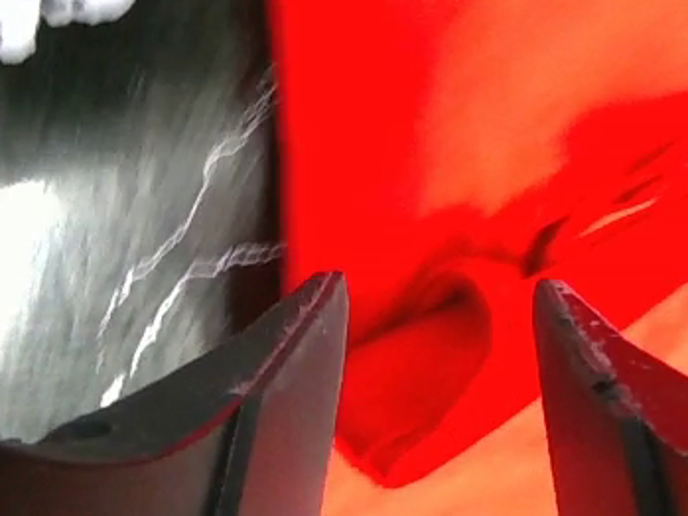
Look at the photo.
Give me the depth of the spot at (513, 129). I need it in mm.
About 209 millimetres
Depth-wise, the spot at (582, 477) or the spot at (227, 193): which comes first?
The spot at (582, 477)
Which of these is closer to the viewer: the spot at (649, 239) or the spot at (129, 172)?
The spot at (129, 172)
What is the depth value of the spot at (592, 56), in mm?
About 210 millimetres
Distance of the spot at (342, 434) from the lens, in mm?
About 194 millimetres
What's the straight distance from the spot at (513, 129) over to the spot at (582, 477), in mm?
About 125 millimetres
